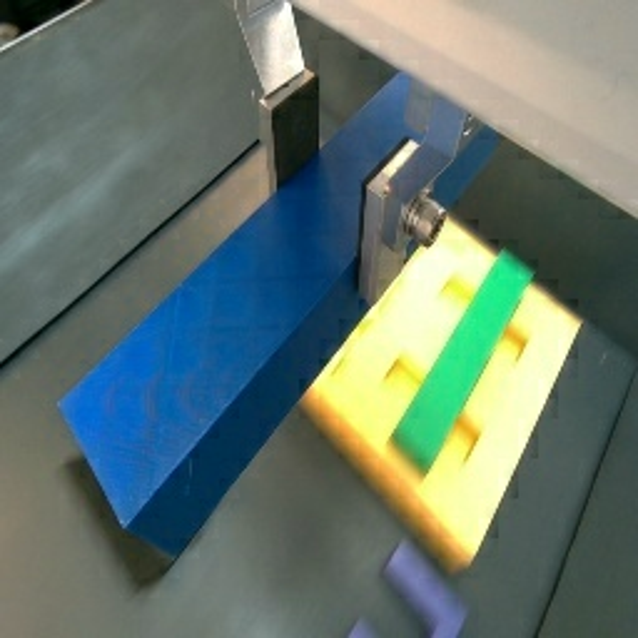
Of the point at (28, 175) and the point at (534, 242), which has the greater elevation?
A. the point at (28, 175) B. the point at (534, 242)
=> A
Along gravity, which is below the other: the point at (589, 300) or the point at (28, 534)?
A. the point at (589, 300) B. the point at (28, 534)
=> B
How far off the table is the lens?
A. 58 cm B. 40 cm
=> B
